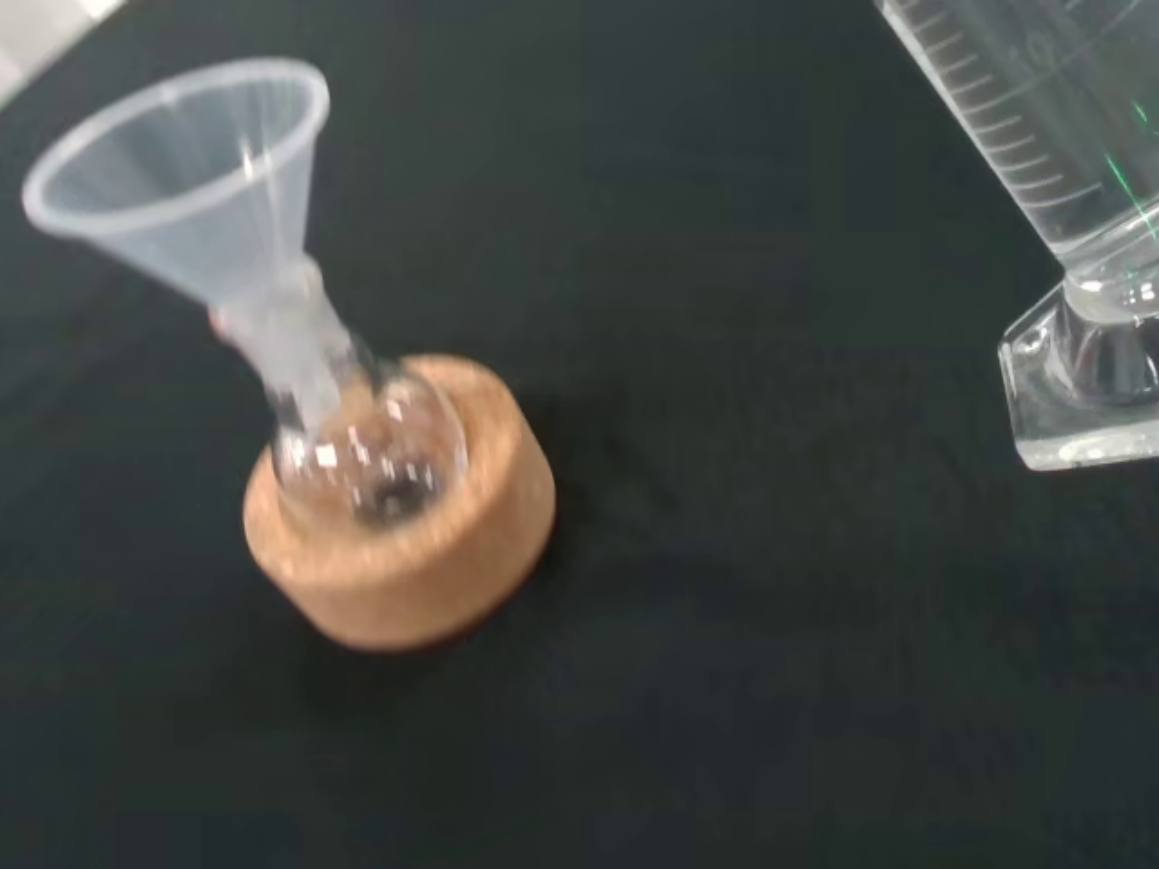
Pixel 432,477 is 3.3 centimeters above the table.
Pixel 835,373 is 0.0 centimeters above the table.
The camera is 22.5 centimeters above the table.
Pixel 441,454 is 3.4 centimeters above the table.
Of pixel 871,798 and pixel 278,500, pixel 278,500 is higher.
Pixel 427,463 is 3.4 centimeters above the table.
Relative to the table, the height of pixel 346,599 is 2.4 centimeters.
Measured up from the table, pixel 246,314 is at 9.3 centimeters.
